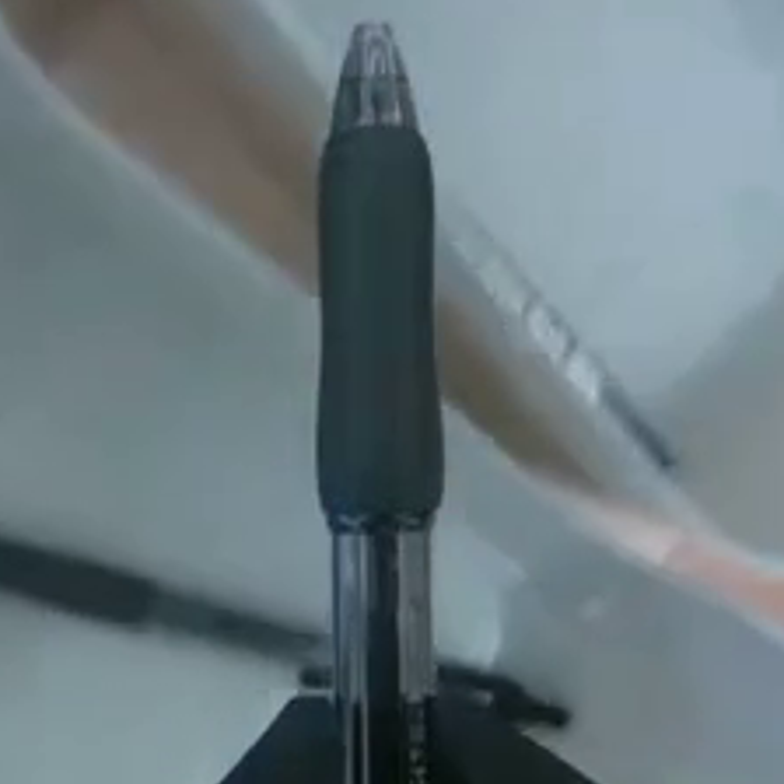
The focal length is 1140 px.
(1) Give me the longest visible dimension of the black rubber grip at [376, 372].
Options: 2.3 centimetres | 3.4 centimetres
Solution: 3.4 centimetres
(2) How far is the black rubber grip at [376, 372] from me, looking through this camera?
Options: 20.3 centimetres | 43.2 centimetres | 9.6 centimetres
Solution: 9.6 centimetres
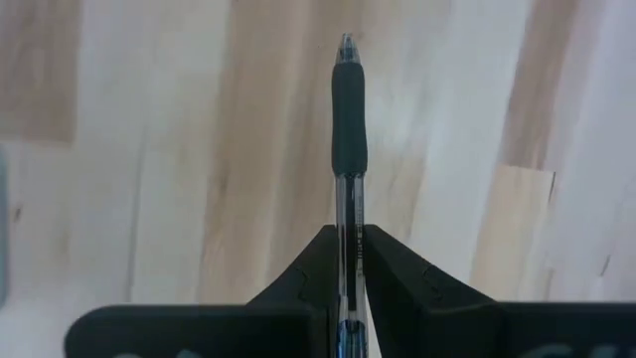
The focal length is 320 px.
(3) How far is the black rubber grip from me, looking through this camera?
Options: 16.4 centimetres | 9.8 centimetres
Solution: 9.8 centimetres
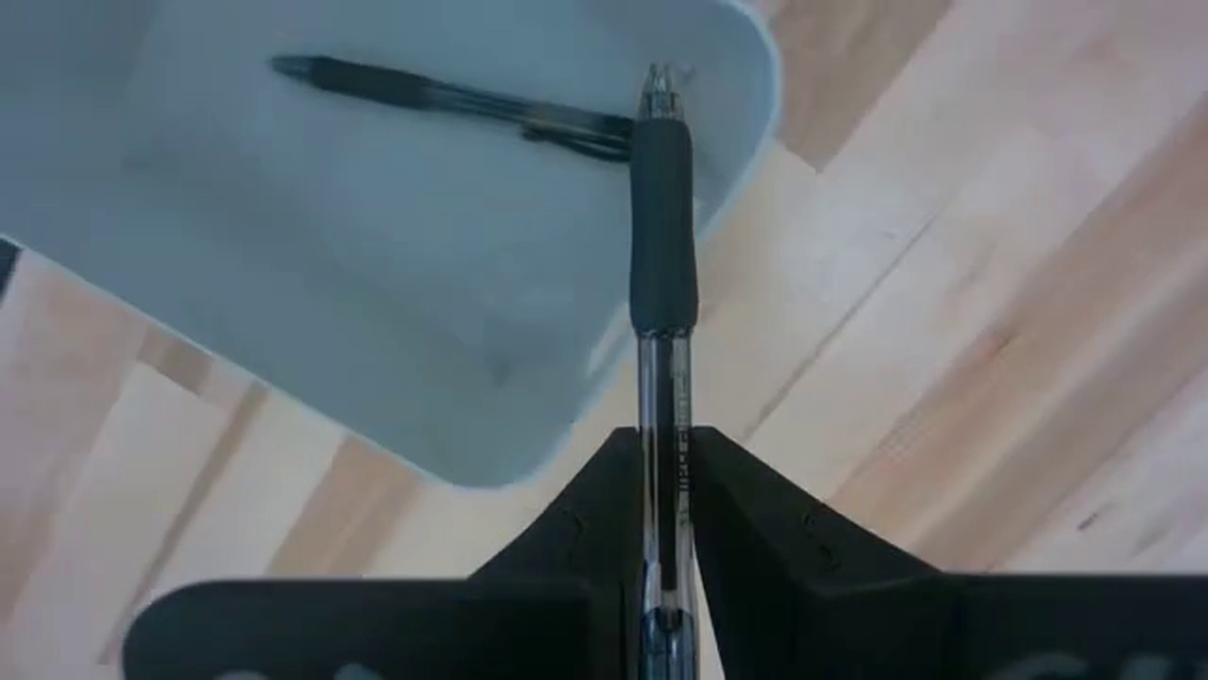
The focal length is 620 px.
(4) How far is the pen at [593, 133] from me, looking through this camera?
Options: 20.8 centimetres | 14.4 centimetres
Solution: 20.8 centimetres
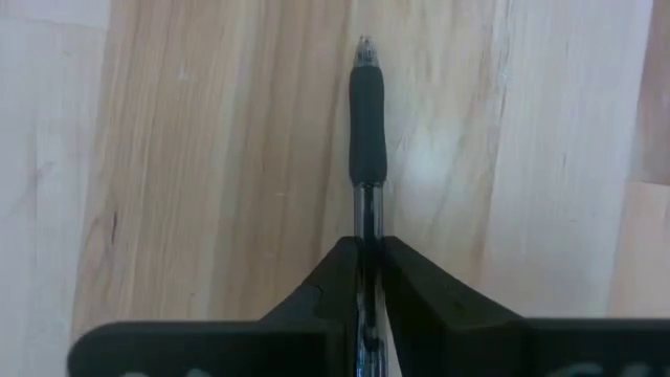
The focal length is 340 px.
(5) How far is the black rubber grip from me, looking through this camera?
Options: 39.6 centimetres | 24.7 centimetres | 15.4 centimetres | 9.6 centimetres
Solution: 9.6 centimetres
